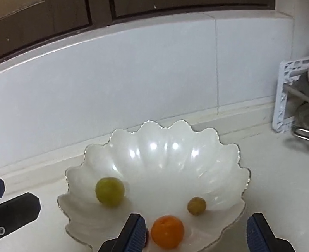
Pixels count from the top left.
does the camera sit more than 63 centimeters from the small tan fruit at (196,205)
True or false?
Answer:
False
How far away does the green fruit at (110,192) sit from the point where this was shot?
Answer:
Depth: 36.0 centimeters.
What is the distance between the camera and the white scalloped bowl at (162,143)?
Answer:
Maybe 44.7 centimeters.
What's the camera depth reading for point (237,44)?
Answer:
Around 42.8 centimeters.
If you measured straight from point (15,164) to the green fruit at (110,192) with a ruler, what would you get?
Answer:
It comes to 25.3 centimeters.
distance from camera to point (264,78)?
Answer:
47.7 centimeters.
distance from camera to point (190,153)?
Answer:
It's roughly 42.2 centimeters from the lens.
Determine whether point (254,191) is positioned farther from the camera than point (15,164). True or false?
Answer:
False
